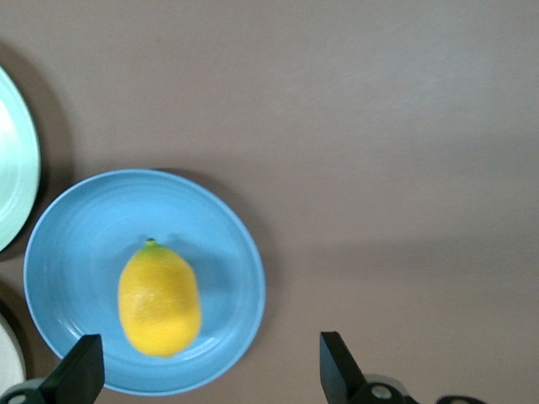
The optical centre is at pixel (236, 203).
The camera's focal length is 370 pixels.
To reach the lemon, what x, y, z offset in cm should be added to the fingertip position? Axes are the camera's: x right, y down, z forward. (-4.4, 1.1, 10.0)
